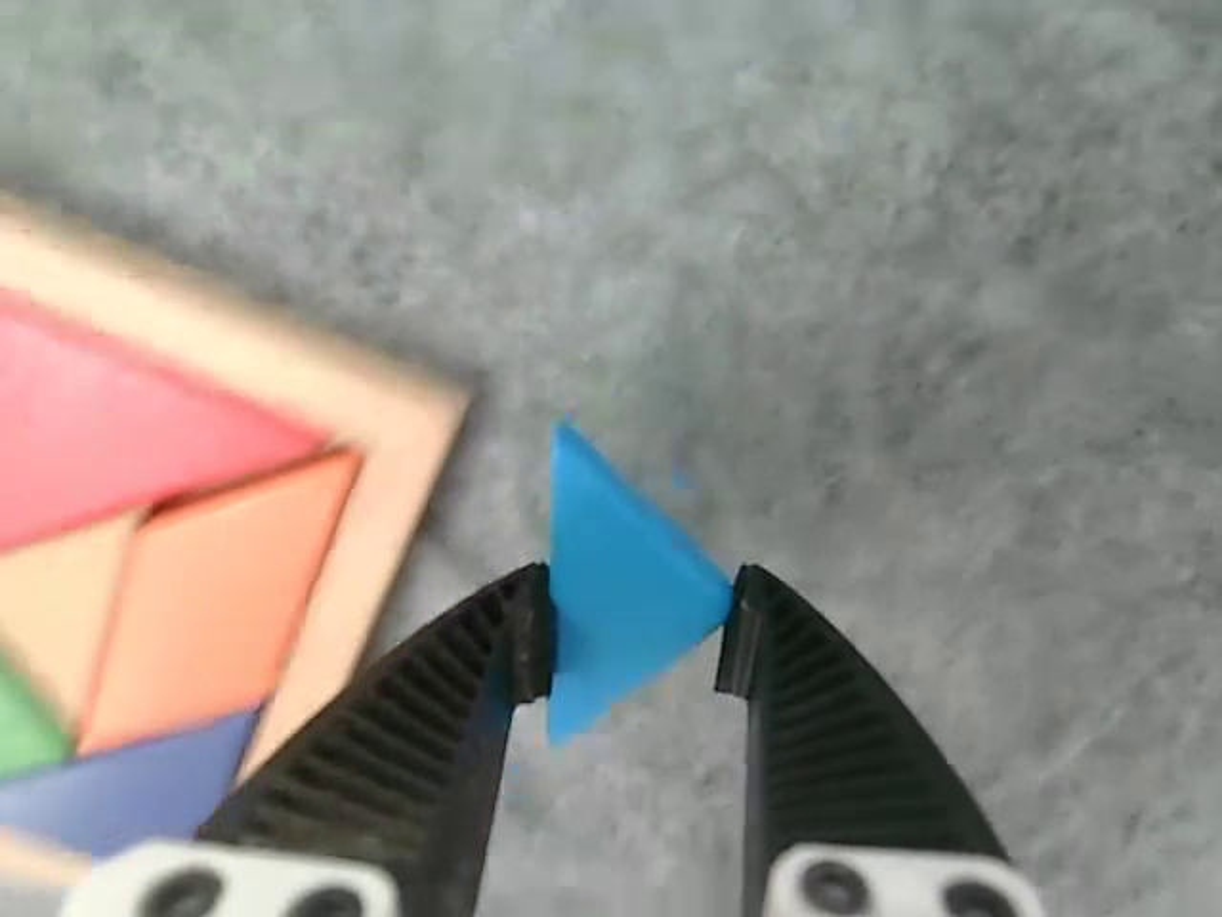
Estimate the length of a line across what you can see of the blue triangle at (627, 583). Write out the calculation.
Real size ≈ 2.5 cm
Edge pixels: (550, 583), (729, 585)
Apparent size = √((729 − 550)² + (585 − 583)²) = 179 px
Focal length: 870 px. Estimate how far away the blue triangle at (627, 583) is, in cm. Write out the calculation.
Distance = focal length × real size ÷ apparent size = 870 × 2.5 ÷ 179 = 12.2 cm
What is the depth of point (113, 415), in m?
0.115
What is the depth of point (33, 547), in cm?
12.4
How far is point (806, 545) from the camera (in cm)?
13.3
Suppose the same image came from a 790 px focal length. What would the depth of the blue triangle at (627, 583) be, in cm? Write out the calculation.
Distance = focal length × real size ÷ apparent size = 790 × 2.5 ÷ 179 = 11.0 cm
